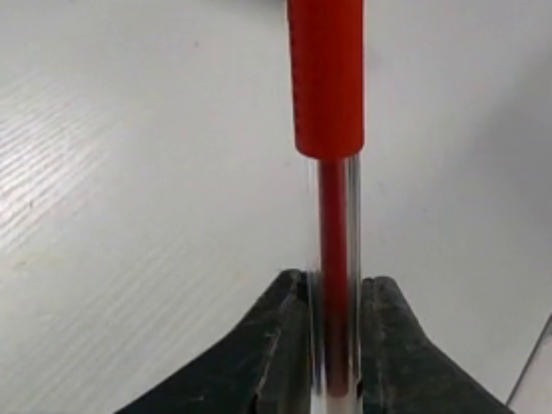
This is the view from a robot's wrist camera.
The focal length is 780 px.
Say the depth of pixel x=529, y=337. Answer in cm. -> Pixel x=529, y=337 appears at a camera distance of 49.0 cm.
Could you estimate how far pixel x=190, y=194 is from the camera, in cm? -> The depth of pixel x=190, y=194 is 43.3 cm.
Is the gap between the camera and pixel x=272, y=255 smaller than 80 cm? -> Yes.
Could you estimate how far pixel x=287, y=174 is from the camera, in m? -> In this image, the depth of pixel x=287, y=174 is roughly 0.465 m.
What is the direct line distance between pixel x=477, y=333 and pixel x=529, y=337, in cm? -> The distance of pixel x=477, y=333 from pixel x=529, y=337 is about 4.3 cm.
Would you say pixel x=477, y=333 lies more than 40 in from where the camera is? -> No.
